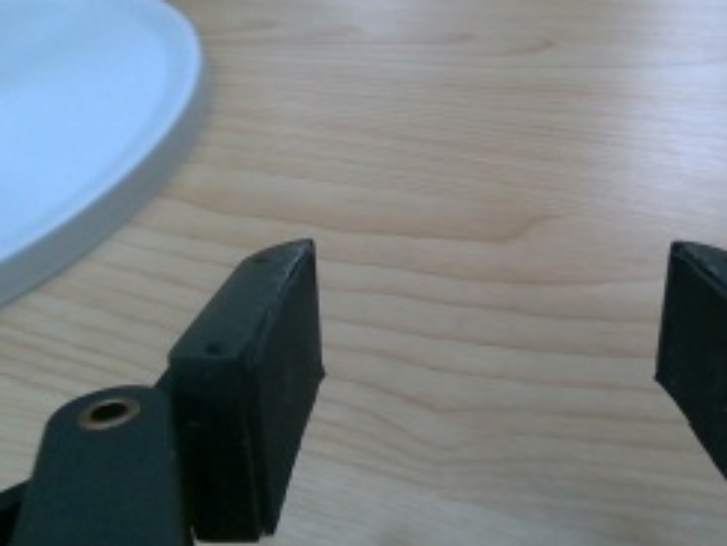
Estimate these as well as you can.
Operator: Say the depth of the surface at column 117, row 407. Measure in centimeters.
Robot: 7.4 centimeters from the camera.
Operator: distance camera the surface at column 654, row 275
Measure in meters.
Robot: Depth: 0.156 meters.
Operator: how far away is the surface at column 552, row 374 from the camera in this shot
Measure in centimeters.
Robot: Around 14.2 centimeters.
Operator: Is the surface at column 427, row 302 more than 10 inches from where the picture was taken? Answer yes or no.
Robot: no
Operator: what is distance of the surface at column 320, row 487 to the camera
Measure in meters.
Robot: That's 0.135 meters.
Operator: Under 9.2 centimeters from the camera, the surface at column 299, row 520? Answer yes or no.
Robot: no
